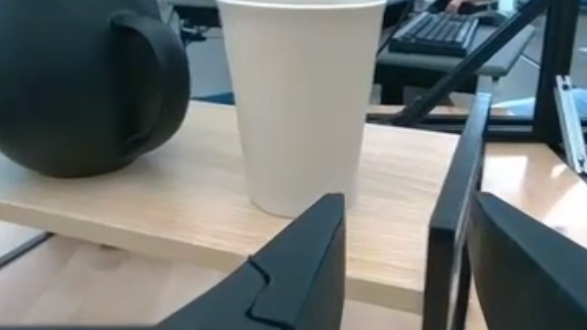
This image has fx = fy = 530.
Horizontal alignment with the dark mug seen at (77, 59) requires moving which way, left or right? left
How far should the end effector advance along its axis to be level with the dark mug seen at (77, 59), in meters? 0.15
